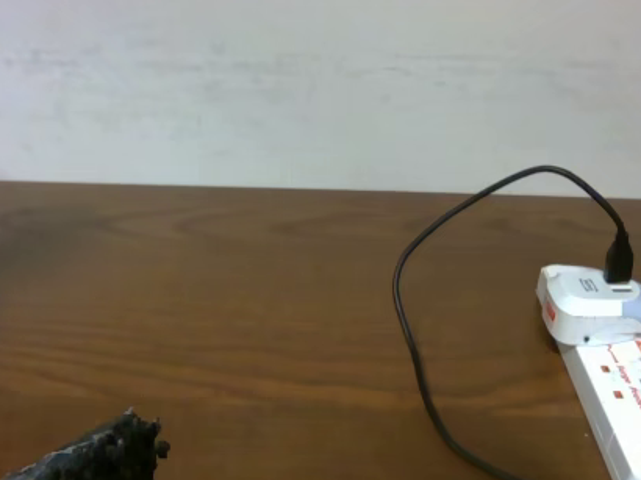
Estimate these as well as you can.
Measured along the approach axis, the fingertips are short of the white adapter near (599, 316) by 0.217 meters.
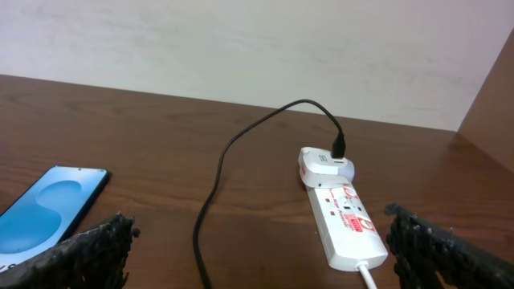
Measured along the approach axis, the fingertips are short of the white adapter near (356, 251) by 0.119 meters.
